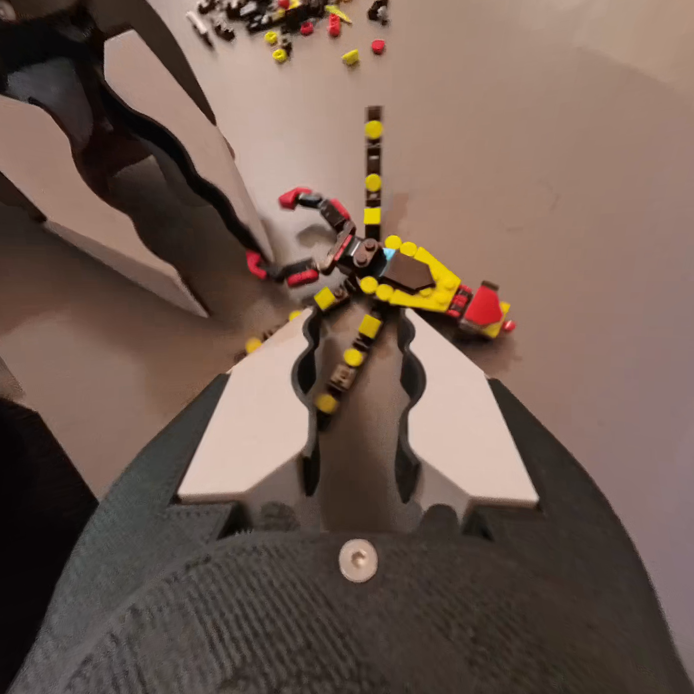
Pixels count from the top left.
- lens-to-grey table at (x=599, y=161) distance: 16.5 cm
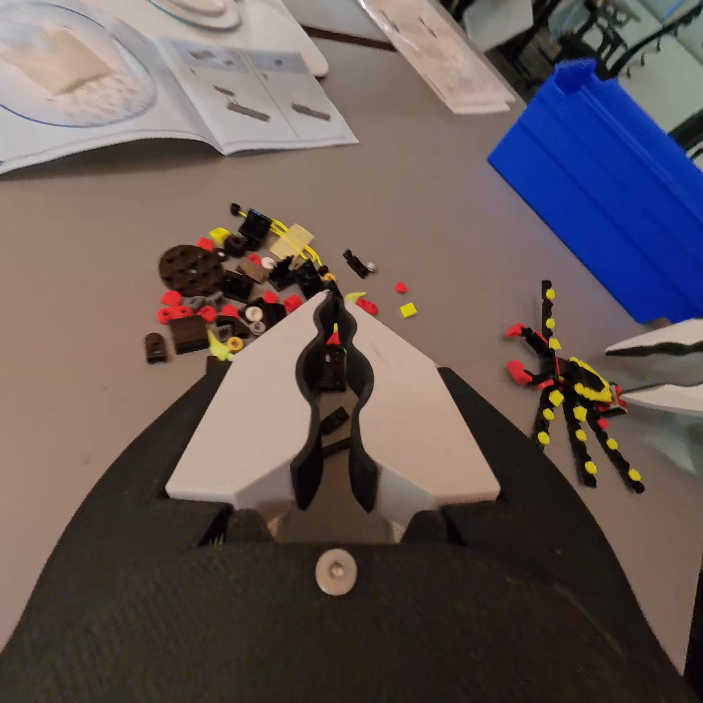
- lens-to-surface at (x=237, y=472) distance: 6.9 cm
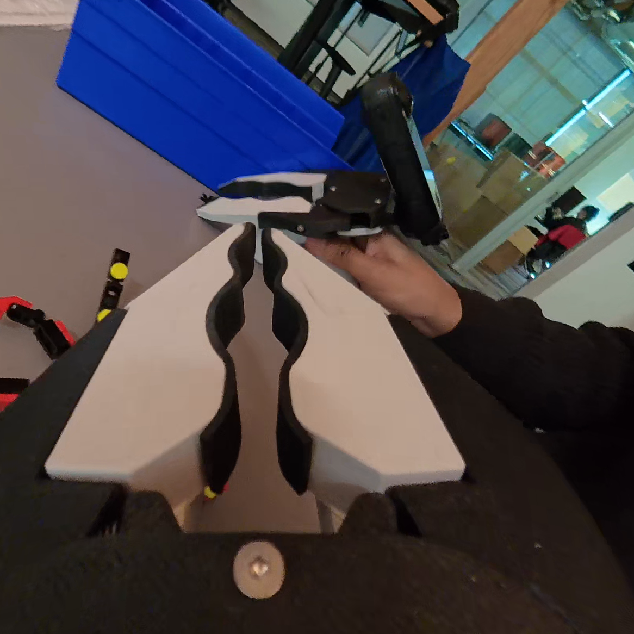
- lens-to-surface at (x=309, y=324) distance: 9.4 cm
